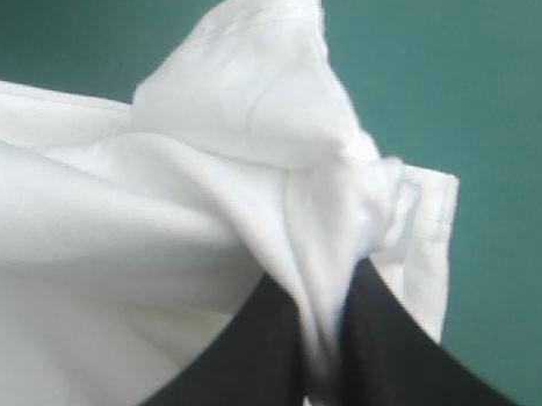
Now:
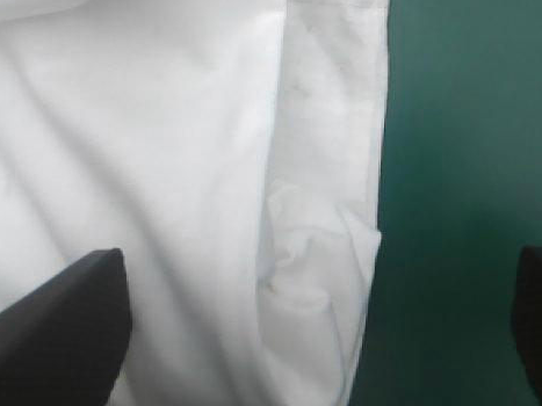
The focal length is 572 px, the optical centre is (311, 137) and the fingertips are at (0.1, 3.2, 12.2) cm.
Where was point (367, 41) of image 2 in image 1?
[435, 272]
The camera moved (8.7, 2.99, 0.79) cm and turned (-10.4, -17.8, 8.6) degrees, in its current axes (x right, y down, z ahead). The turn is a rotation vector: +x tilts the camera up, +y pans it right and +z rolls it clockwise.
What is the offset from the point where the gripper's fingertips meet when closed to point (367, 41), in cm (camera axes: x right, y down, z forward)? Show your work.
In image 1: (435, 272)
Lens distortion: small
Without the rotation = (435, 272) rotated by (10.4, 17.8, -8.6) degrees = (649, 139)
Disparity in x = 649 - 367 = 282 px
Pixels from centre = 649 - 311 = 338 px
Depth = (focal length * move right - pixels from centre * move ahead) / disparity = (572 * 8.7 - 338 * 0.79) / 282 = (4976.4 - 267.02) / 282 = 4709.38 / 282 = 16.7 cm
Right of the camera = (x - centre x) * depth / focal length = (367 - 311) * 16.7 / 572 = 1.6 cm
Down from the camera = (y - centre y) * depth / focal length = (41 - 137) * 16.7 / 572 = -2.8 cm
From the fingertips = (right, down, depth) - fingertips = (1.6, -2.8, 16.7) - (0.1, 3.2, 12.2) = (1.5, -6.0, 4.5) cm
If I closed now, would that point be between the fingertips? no
